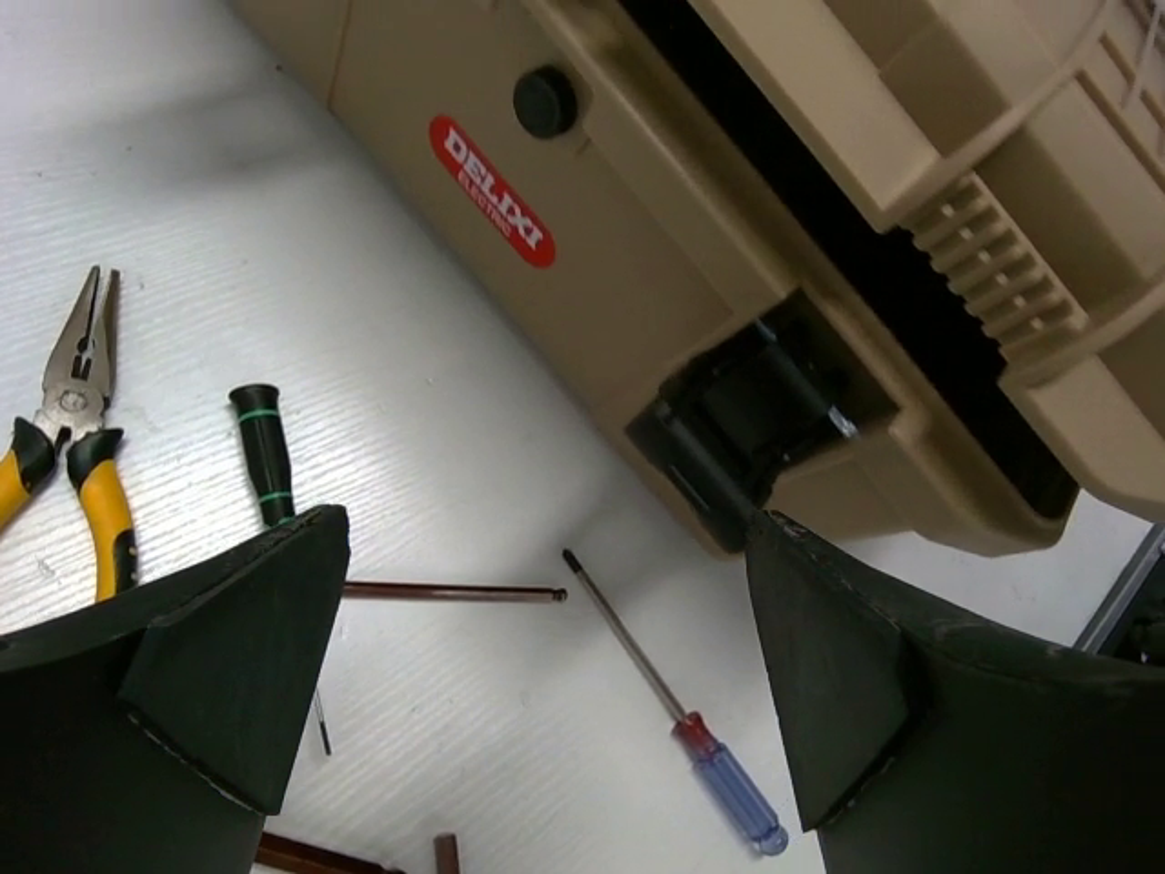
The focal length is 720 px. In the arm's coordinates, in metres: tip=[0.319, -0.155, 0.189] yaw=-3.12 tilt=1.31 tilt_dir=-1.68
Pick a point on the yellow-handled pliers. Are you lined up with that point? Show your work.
Yellow-handled pliers: at (79, 374)
Going straight down, the gripper lands at: (371, 631)
Offset right in the picture ≈ -0.123 m
Offset up in the picture ≈ 0.086 m
Picture right, in the arm's axes = (cos(yaw), sin(yaw)) = (cos(-3.12), sin(-3.12)) = (-1.000, -0.022)
Picture up, in the arm's axes = (-sin(yaw), cos(yaw)) = (0.022, -1.000)
Move = offset right × picture right + offset up × picture up = -0.123 × (-1.000, -0.022) + 0.086 × (0.022, -1.000) = (0.125, -0.083) m
Goal = tip + move = (0.319, -0.155) + (0.125, -0.083) = (0.444, -0.238) m
Distance to move = √(0.125² + (-0.083)²) = 0.150 m
Lined up (within 0.02 m)? 0.150 ≥ 0.02, so no
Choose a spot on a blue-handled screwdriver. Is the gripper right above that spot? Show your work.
Blue-handled screwdriver: at (714, 760)
Going straight down, the gripper lands at: (371, 631)
Offset right in the picture ≈ 0.163 m
Offset up in the picture ≈ -0.050 m
Picture right, in the arm's axes = (cos(yaw), sin(yaw)) = (cos(-3.12), sin(-3.12)) = (-1.000, -0.022)
Picture up, in the arm's axes = (-sin(yaw), cos(yaw)) = (0.022, -1.000)
Move = offset right × picture right + offset up × picture up = 0.163 × (-1.000, -0.022) + (-0.050) × (0.022, -1.000) = (-0.164, 0.046) m
Goal = tip + move = (0.319, -0.155) + (-0.164, 0.046) = (0.155, -0.109) m
Distance to move = √((-0.164)² + 0.046²) = 0.170 m
Lined up (within 0.02 m)? 0.170 ≥ 0.02, so no
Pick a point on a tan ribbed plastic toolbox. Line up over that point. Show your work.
Tan ribbed plastic toolbox: at (992, 128)
Going straight down, the gripper lands at: (371, 631)
Offset right in the picture ≈ 0.098 m
Offset up in the picture ≈ 0.103 m
Picture right, in the arm's axes = (cos(yaw), sin(yaw)) = (cos(-3.12), sin(-3.12)) = (-1.000, -0.022)
Picture up, in the arm's axes = (-sin(yaw), cos(yaw)) = (0.022, -1.000)
Move = offset right × picture right + offset up × picture up = 0.098 × (-1.000, -0.022) + 0.103 × (0.022, -1.000) = (-0.096, -0.105) m
Goal = tip + move = (0.319, -0.155) + (-0.096, -0.105) = (0.223, -0.260) m
Distance to move = √((-0.096)² + (-0.105)²) = 0.142 m
Lined up before the move (within 0.02 m)? 0.142 ≥ 0.02, so no
